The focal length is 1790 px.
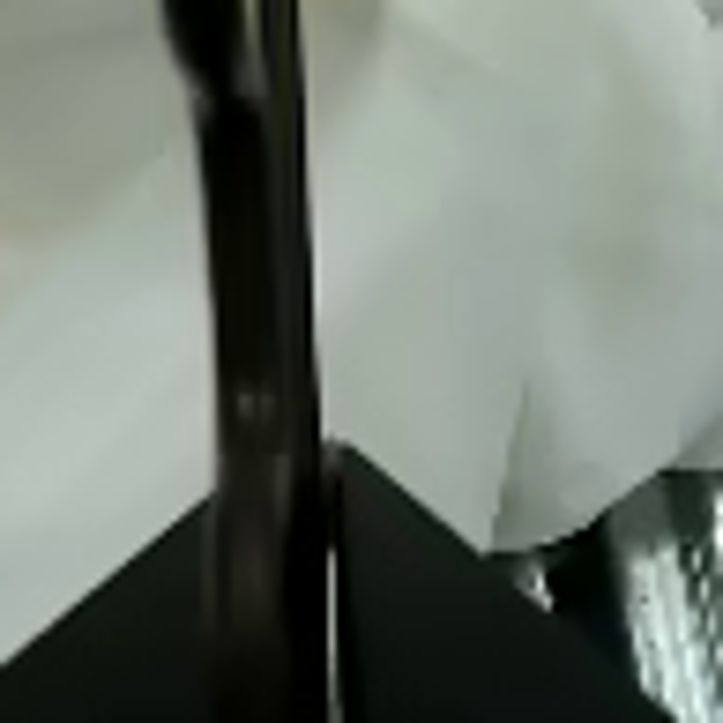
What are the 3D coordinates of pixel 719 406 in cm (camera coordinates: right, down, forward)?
(6.2, 0.8, 31.5)

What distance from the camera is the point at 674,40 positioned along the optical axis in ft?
1.188

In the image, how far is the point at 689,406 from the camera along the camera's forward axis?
311 mm

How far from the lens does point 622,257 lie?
0.327m

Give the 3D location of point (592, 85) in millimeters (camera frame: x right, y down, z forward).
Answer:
(44, -52, 339)

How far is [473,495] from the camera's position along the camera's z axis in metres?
0.295

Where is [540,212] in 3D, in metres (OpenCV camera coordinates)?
(0.031, -0.026, 0.314)

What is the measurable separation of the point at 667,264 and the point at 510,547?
0.192ft

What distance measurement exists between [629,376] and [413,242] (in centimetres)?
5.0

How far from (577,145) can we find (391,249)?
0.205 feet

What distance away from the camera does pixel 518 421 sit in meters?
0.305

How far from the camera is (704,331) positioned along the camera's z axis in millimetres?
320

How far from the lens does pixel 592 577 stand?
34.2 cm

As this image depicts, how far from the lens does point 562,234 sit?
32.2 centimetres

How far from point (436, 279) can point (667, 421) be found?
0.164 ft

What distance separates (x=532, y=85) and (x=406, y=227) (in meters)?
0.047

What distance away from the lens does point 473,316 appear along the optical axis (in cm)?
29.6
